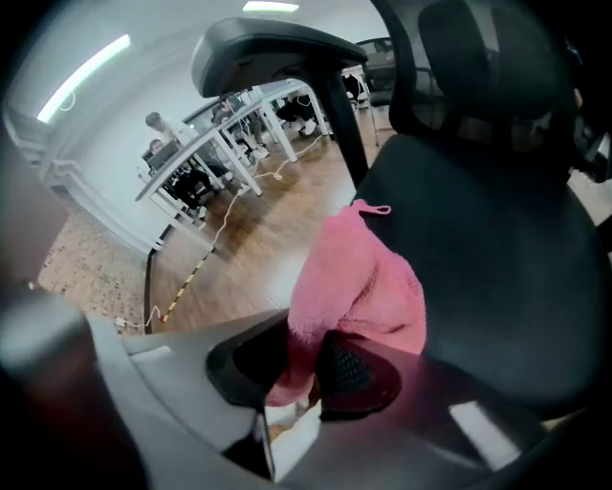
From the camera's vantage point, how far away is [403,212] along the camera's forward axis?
132mm

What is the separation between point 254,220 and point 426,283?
1146 millimetres

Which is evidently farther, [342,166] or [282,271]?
[342,166]

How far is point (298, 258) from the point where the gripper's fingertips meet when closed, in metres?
0.656

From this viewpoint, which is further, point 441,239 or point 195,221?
point 195,221

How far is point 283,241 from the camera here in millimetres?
866

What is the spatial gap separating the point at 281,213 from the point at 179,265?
129.7cm

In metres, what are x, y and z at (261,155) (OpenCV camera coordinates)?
(-0.701, -1.332, 1.928)

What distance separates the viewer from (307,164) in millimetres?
1292

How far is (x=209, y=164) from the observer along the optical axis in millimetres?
1725

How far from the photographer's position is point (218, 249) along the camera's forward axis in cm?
108.2

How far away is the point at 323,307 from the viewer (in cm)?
8.0

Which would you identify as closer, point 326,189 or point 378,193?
point 378,193

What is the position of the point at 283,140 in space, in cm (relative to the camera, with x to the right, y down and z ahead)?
(-24.2, -102.6, 124.2)

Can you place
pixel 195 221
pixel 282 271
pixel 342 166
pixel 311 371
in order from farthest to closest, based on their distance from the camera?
pixel 195 221 → pixel 342 166 → pixel 282 271 → pixel 311 371

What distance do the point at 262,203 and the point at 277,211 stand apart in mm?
250

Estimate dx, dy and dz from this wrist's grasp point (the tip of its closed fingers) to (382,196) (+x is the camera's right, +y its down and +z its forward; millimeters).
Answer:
(94, -108, 47)

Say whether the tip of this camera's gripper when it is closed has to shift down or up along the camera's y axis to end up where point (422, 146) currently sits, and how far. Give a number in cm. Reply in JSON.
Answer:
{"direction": "up", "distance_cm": 23.0}

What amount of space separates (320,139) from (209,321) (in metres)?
2.114

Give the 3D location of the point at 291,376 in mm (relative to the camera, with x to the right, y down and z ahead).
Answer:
(-12, 98, 83)

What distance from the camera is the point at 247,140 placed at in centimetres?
180.8

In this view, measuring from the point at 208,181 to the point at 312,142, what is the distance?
1555 millimetres

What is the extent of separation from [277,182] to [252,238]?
2.093 ft

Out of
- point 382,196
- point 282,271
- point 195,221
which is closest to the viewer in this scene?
point 382,196

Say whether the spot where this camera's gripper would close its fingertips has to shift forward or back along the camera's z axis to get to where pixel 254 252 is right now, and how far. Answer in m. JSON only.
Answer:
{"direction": "forward", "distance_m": 0.799}

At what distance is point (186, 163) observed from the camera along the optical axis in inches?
61.34

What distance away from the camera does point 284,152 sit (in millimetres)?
1707
